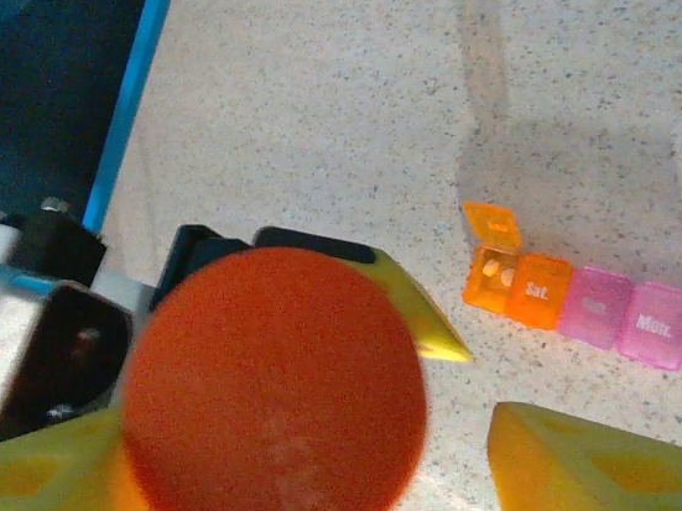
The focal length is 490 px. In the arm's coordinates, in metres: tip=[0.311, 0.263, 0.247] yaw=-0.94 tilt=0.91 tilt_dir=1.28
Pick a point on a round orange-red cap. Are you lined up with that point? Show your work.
Round orange-red cap: at (277, 411)
Spot straight below the gripper: (323, 428)
Gap right in the picture ~ 0.009 m, after correcting for the viewing angle (in raw pixels, the point is left of the landing spot)
Gap up in the picture ~ 0.005 m
Picture right, in the arm's axes = (cos(yaw), sin(yaw)) = (cos(-0.94), sin(-0.94)) = (0.590, -0.808)
Picture up, in the arm's axes = (-sin(yaw), cos(yaw)) = (0.808, 0.590)
Move = gap right * picture right + gap up * picture up = 0.009 * (0.590, -0.808) + 0.005 * (0.808, 0.590) = (0.009, -0.004) m
Goal = tip + move = (0.311, 0.263) + (0.009, -0.004) = (0.320, 0.259) m
Distance to move = sqrt(0.009**2 + (-0.004)**2) = 0.010 m
Lined up (within 0.02 m)? 0.010 < 0.02, so yes
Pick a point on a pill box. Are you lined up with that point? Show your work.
Pill box: at (599, 293)
Spot straight below the gripper: (323, 428)
Gap right in the picture ~ 0.021 m
Gap up in the picture ~ 0.044 m
Picture right, in the arm's axes = (cos(yaw), sin(yaw)) = (cos(-0.94), sin(-0.94)) = (0.590, -0.808)
Picture up, in the arm's axes = (-sin(yaw), cos(yaw)) = (0.808, 0.590)
Move = gap right * picture right + gap up * picture up = 0.021 * (0.590, -0.808) + 0.044 * (0.808, 0.590) = (0.048, 0.009) m
Goal = tip + move = (0.311, 0.263) + (0.048, 0.009) = (0.359, 0.272) m
Distance to move = sqrt(0.048**2 + 0.009**2) = 0.049 m
Lined up (within 0.02 m)? 0.049 >= 0.02, so no
